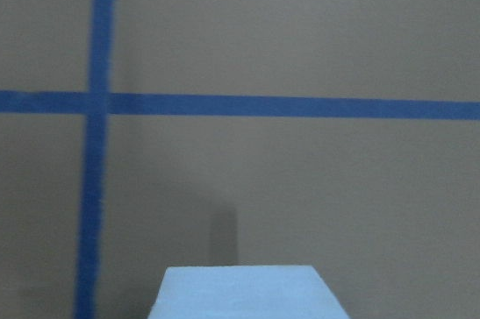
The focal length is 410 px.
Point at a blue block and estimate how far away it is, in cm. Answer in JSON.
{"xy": [262, 308], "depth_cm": 12.2}
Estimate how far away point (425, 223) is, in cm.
21.5
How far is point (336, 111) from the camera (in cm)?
20.7
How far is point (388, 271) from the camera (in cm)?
21.2
